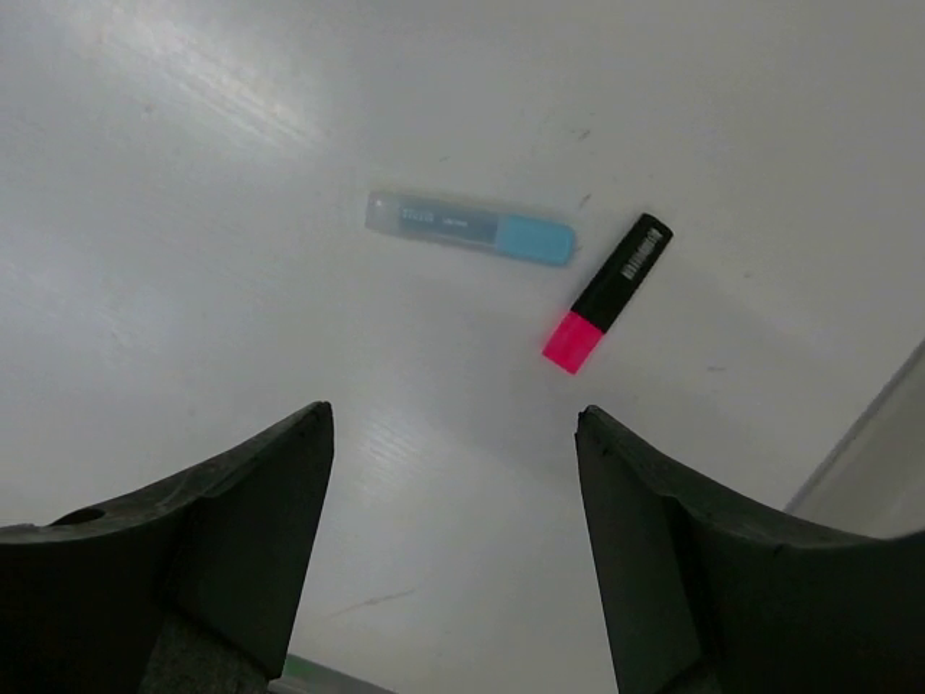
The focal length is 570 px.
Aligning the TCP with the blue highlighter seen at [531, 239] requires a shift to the right.
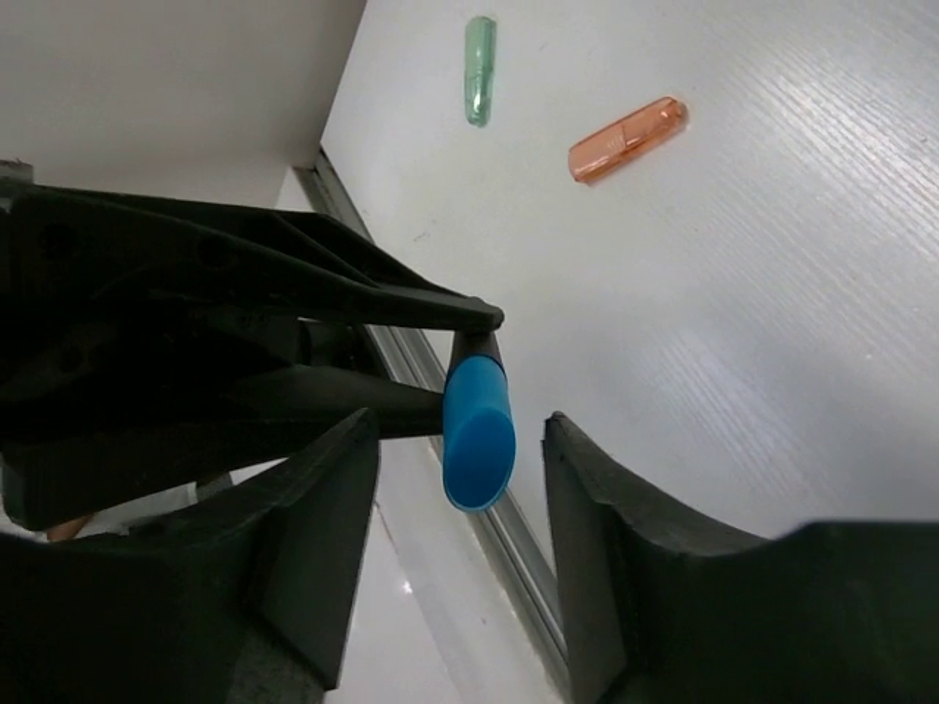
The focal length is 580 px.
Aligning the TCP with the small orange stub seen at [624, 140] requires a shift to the right.
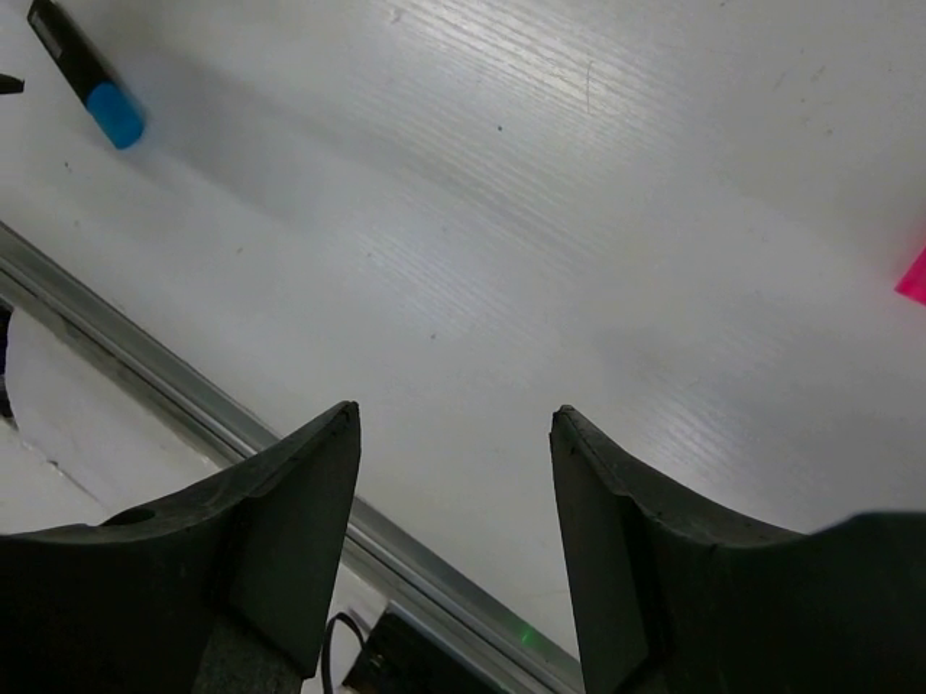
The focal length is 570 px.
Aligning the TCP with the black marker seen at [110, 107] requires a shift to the left.
